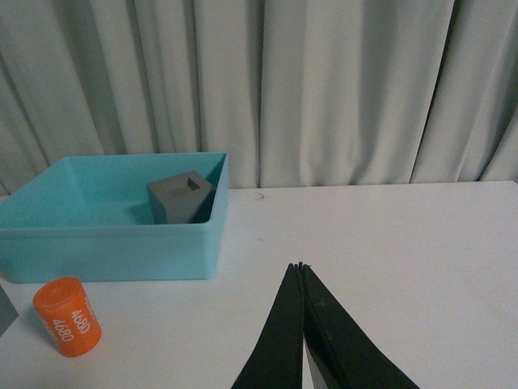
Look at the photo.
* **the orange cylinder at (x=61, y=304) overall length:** 3.6 inches
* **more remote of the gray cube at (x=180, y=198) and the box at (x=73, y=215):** the box
